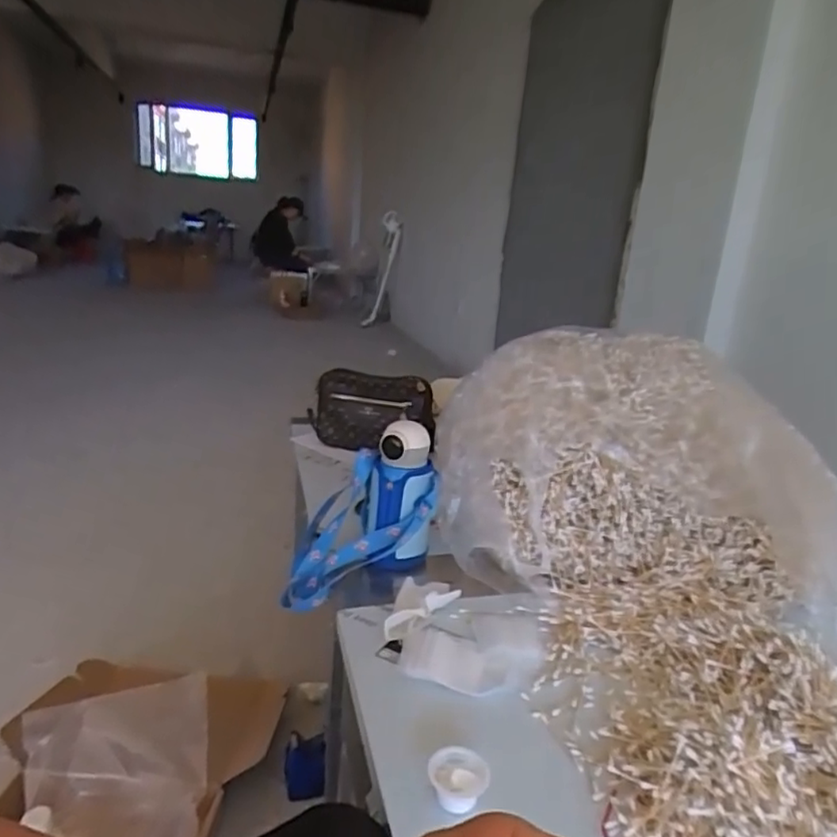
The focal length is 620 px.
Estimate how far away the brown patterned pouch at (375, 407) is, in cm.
136.7
